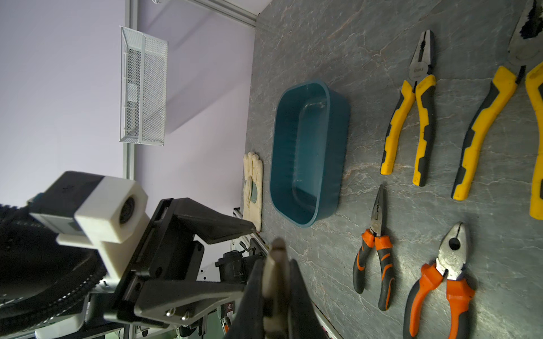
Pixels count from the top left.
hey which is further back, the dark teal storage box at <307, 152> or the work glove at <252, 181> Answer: The work glove.
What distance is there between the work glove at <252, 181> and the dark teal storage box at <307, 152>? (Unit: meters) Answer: 0.29 m.
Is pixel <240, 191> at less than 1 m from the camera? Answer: Yep.
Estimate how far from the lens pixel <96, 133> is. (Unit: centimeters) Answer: 58 cm.
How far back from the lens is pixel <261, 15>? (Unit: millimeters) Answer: 658 mm.
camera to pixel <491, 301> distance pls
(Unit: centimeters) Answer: 19 cm.
